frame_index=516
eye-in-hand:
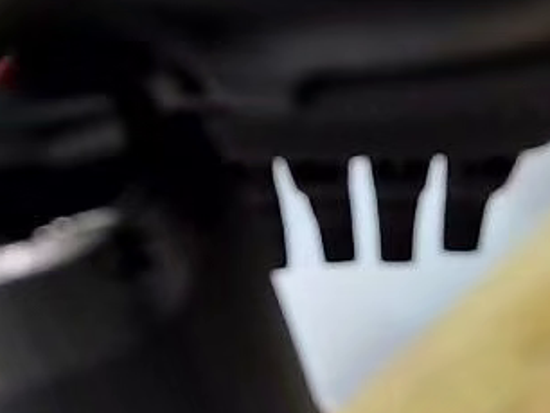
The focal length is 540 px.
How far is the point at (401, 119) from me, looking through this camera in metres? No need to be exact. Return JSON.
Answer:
{"result_m": 0.06}
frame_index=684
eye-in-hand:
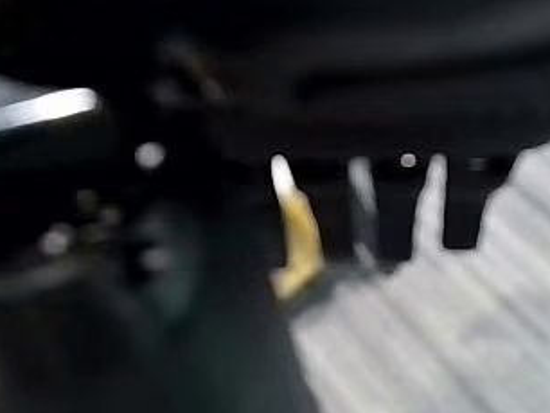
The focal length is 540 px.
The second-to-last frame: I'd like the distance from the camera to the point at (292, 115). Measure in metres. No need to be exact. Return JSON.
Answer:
{"result_m": 0.06}
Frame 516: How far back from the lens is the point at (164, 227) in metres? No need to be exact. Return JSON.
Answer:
{"result_m": 0.06}
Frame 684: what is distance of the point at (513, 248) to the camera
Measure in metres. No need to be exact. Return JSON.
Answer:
{"result_m": 0.59}
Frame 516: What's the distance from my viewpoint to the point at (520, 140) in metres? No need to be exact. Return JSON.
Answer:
{"result_m": 0.06}
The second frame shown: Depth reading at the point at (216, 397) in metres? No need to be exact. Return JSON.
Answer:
{"result_m": 0.06}
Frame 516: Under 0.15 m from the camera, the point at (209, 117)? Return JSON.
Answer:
{"result": true}
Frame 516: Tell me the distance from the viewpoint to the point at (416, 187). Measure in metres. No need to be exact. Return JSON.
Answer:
{"result_m": 0.11}
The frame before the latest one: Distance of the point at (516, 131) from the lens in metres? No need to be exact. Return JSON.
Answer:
{"result_m": 0.06}
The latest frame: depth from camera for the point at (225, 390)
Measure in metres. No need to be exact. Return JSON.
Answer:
{"result_m": 0.06}
